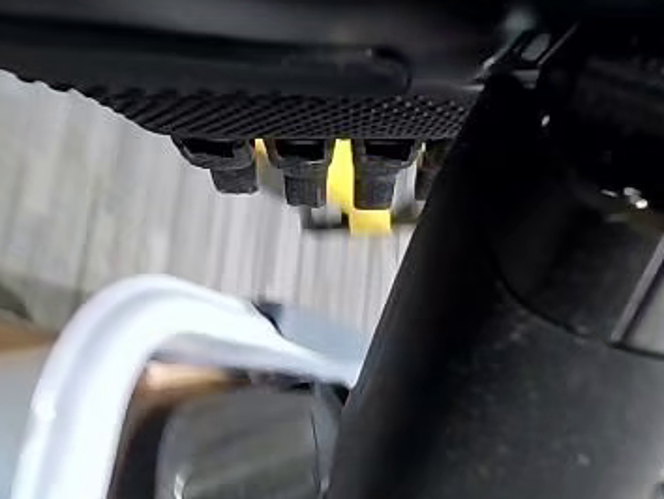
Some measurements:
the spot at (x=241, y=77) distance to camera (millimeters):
64
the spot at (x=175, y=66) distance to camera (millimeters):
62
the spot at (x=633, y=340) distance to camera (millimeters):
62
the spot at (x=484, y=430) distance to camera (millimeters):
73
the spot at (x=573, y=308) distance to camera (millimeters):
62
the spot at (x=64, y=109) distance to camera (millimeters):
736
